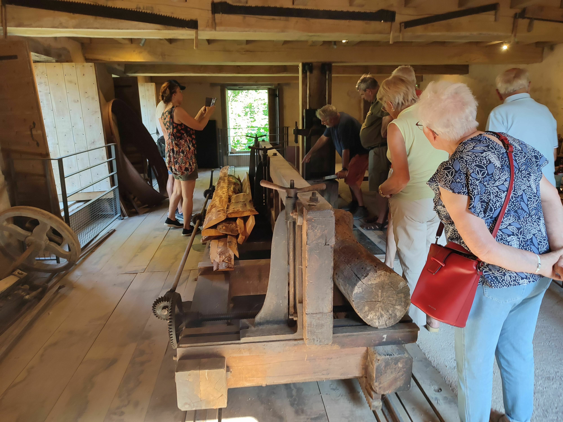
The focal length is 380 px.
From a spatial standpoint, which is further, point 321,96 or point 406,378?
point 321,96

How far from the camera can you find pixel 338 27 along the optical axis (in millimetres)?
3328

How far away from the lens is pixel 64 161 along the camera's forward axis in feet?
15.7

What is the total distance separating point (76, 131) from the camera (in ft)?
15.7

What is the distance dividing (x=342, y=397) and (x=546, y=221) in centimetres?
116

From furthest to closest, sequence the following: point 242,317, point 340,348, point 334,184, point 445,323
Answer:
point 334,184 → point 445,323 → point 242,317 → point 340,348

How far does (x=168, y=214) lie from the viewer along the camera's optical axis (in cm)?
473

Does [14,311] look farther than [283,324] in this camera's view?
Yes

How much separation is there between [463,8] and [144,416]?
152 inches

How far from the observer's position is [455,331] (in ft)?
4.75

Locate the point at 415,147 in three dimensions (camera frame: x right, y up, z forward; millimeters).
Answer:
(723, 339, 2064)

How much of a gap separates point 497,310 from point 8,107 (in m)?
3.73

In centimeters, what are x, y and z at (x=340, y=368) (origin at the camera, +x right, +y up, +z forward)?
(25, -68, 165)

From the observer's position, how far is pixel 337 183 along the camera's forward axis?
4.68 metres

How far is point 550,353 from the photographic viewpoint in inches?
82.8

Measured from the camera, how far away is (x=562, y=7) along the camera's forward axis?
3643 mm

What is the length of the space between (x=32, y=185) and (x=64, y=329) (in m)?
1.52

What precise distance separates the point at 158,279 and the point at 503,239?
2612 mm

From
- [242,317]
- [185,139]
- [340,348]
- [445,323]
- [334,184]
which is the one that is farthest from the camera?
[334,184]

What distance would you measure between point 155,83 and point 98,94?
4569mm

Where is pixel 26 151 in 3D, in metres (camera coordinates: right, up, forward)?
(-2.18, 0.51, 3.28)

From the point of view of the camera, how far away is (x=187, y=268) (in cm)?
337
